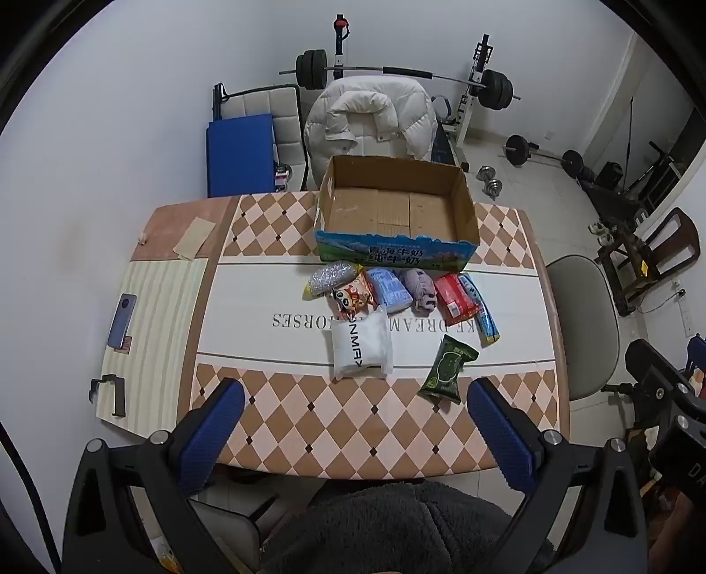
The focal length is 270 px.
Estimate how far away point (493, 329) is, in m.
0.501
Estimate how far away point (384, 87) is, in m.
0.876
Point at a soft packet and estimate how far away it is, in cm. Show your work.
Pixel: (397, 293)
Opposite edges: (371, 269), (401, 310)
Apparent size = √((401 − 371)² + (310 − 269)²) = 51 px
True size ≈ 10.3 cm
Distance = focal length × true size / apparent size = 270 × 10.3 / 51 = 54.5 cm
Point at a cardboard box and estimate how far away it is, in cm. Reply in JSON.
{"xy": [467, 207], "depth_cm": 57.1}
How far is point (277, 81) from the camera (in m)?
1.505
